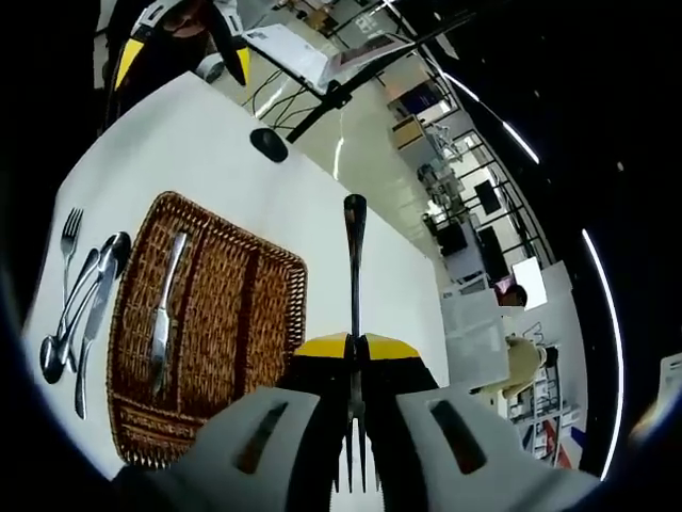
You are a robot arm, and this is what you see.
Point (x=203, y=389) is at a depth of eighteen centimetres.
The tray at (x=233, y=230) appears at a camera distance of twenty-nine centimetres.
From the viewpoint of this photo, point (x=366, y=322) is forty-nine centimetres away.
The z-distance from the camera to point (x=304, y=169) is fifty-four centimetres.
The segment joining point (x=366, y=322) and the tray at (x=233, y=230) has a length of thirty-five centimetres.
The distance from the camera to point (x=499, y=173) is four hundred fifty-four centimetres.
